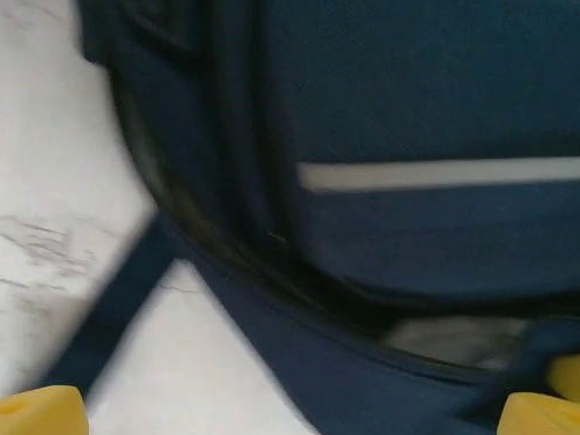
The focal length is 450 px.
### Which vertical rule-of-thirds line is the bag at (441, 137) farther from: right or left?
Left.

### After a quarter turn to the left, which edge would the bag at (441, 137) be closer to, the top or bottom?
Top.

